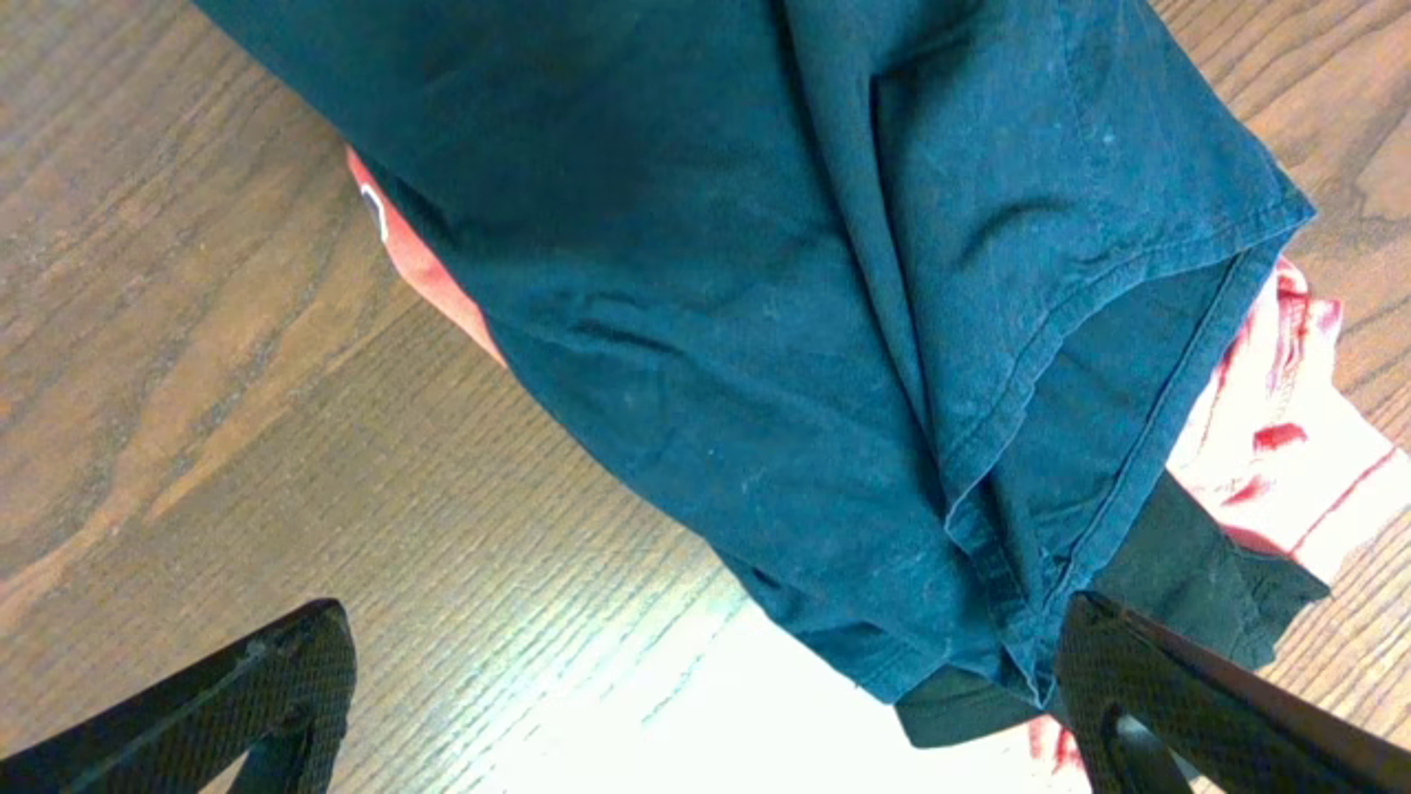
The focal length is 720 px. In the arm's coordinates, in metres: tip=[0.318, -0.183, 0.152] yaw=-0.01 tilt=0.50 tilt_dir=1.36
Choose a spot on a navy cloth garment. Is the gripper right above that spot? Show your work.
Navy cloth garment: pixel (860, 241)
Going straight down, the gripper lands at: (650, 519)
Error right in the image ≈ 0.060 m
Error up in the image ≈ 0.088 m
Image right, in the arm's axes = (cos(yaw), sin(yaw)) = (cos(-0.01), sin(-0.01)) = (1.000, -0.010)
Image up, in the arm's axes = (-sin(yaw), cos(yaw)) = (0.010, 1.000)
Move = error right · image right + error up · image up = 0.060 · (1.000, -0.010) + 0.088 · (0.010, 1.000) = (0.061, 0.087) m
New position = tip + move = (0.318, -0.183) + (0.061, 0.087) = (0.379, -0.096) m
Distance to move = √(0.061² + 0.087²) = 0.106 m
Lined up (within 0.02 m)? 0.106 ≥ 0.02, so no
